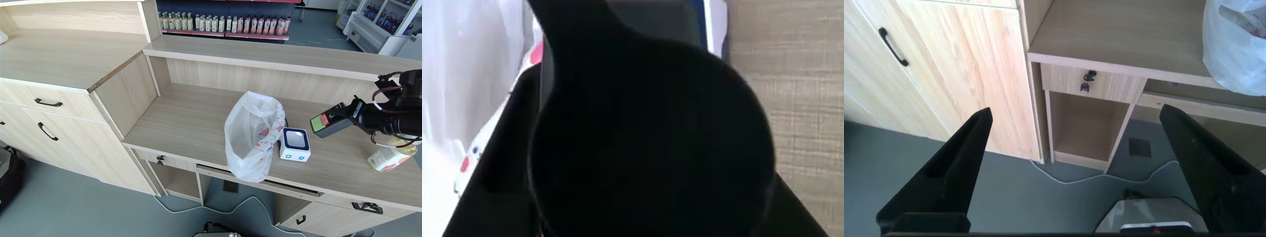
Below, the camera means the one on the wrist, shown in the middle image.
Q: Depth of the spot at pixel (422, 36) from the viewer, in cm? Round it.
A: 35cm.
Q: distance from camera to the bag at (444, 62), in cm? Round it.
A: 37cm.
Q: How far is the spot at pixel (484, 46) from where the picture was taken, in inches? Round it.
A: 15in.
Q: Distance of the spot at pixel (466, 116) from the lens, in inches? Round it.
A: 15in.
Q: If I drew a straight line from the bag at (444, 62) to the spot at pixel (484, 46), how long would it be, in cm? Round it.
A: 5cm.
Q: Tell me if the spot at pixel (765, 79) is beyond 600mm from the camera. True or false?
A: False.
